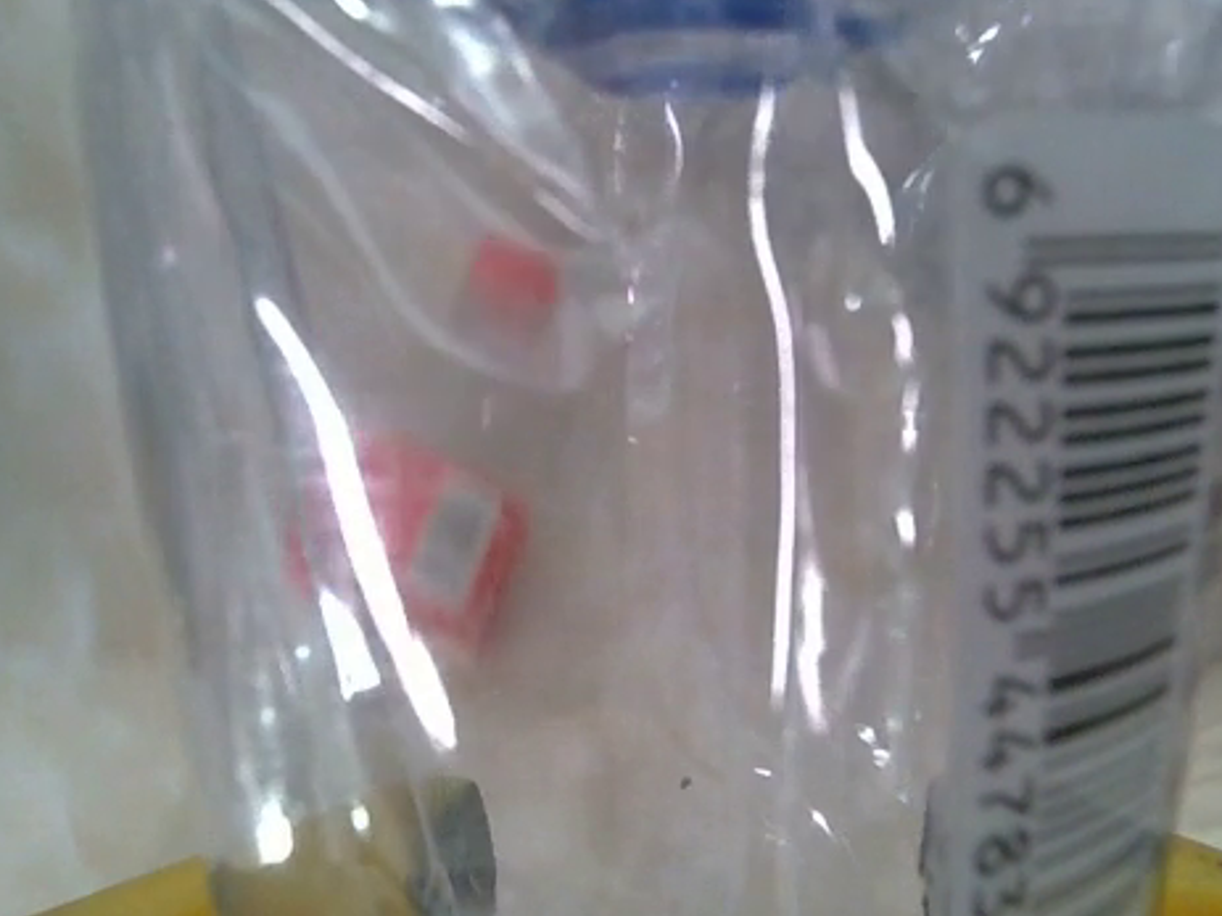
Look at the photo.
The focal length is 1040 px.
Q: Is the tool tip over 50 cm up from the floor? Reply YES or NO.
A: NO
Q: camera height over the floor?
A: The camera is at 33.9 cm.
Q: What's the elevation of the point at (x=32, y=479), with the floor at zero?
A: It's 0.0 cm up.
